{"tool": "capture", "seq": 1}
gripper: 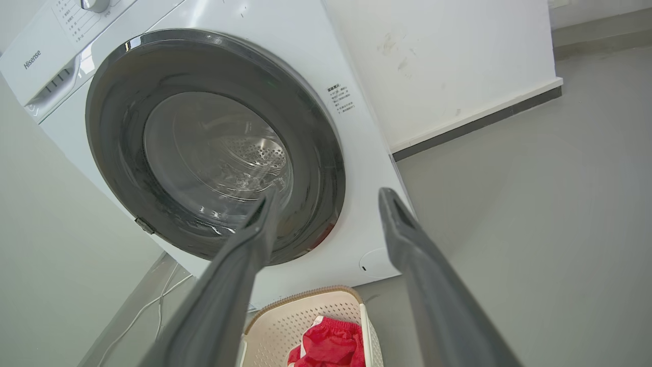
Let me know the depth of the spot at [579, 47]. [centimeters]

103.5

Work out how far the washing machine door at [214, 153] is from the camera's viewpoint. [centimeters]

54.0

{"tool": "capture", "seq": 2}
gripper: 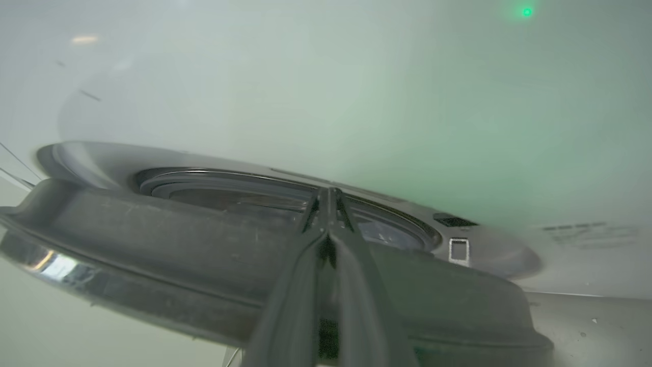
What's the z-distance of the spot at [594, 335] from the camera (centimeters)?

38.6

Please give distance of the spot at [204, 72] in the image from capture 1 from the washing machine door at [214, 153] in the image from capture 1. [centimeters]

20.7

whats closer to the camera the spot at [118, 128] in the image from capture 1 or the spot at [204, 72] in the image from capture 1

spot at [204, 72] in the image from capture 1

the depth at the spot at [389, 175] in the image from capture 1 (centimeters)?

47.6

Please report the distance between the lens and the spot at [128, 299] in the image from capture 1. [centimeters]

116.0

